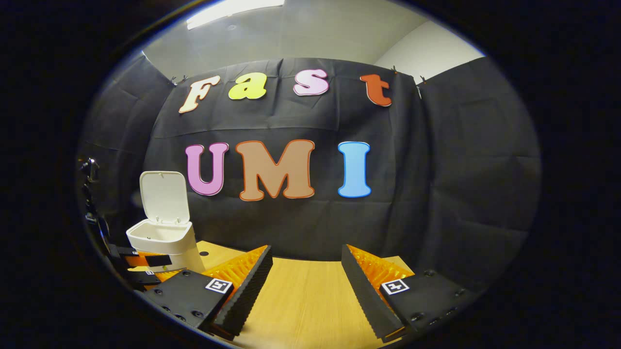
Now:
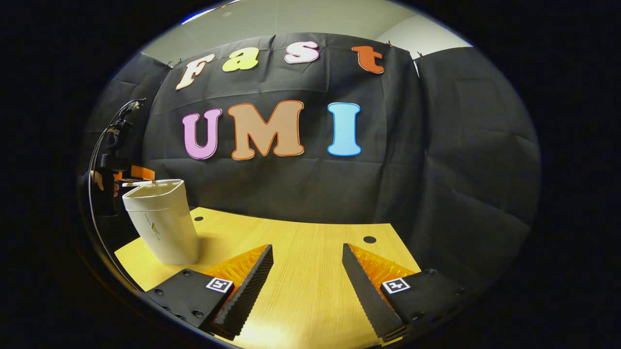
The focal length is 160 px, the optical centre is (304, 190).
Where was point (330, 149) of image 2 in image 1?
[340, 191]
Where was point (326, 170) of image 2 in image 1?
[337, 211]
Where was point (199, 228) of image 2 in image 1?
[206, 264]
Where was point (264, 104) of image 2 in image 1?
[274, 142]
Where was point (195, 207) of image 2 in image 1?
[198, 241]
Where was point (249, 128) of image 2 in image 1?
[258, 169]
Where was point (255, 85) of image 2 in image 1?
[264, 119]
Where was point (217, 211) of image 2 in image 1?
[222, 247]
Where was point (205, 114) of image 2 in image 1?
[211, 147]
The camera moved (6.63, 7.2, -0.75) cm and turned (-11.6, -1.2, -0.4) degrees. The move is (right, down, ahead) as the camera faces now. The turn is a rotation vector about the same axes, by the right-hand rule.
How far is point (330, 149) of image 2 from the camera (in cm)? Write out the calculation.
Same point in image 1: (340, 191)
Lens distortion: too large to triangulate
Estimated depth ~ 71.6 cm
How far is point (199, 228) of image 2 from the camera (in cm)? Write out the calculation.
Same point in image 1: (206, 264)
Lens distortion: too large to triangulate
Estimated depth ~ 61.6 cm
